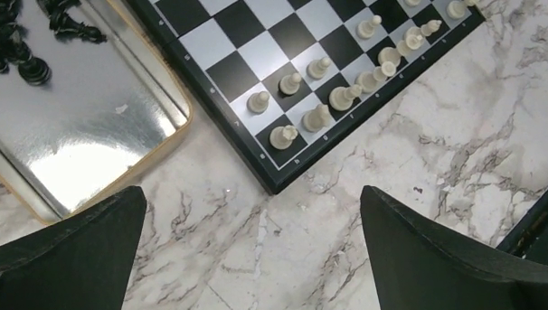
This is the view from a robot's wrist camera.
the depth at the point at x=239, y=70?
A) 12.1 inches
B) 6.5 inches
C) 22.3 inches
A)
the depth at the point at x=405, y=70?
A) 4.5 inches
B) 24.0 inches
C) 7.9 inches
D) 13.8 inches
D)
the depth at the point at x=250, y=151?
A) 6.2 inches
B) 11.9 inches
B)
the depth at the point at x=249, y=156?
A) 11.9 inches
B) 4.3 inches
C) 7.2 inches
A)
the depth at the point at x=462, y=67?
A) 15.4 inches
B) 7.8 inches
A)
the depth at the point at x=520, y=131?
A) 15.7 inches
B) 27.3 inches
A)
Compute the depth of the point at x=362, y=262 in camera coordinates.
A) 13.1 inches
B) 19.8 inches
A)
